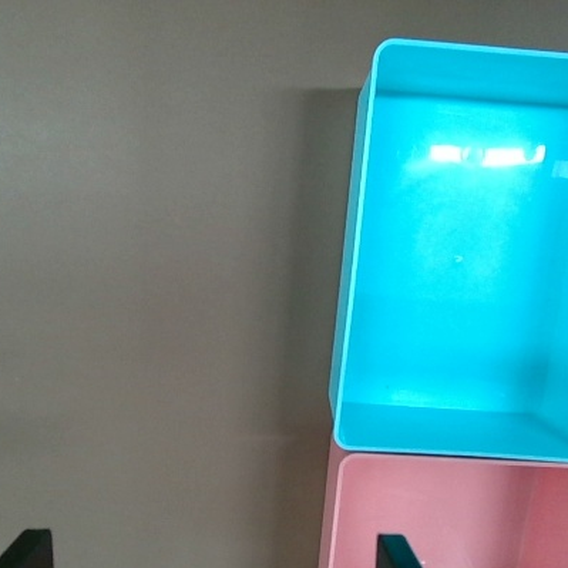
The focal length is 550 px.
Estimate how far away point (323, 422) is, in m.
0.562
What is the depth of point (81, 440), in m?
0.563
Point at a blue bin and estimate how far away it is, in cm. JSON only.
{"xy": [510, 178], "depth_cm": 51.4}
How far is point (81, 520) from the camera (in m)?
0.581
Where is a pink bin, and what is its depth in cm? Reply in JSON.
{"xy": [503, 533], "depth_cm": 58.7}
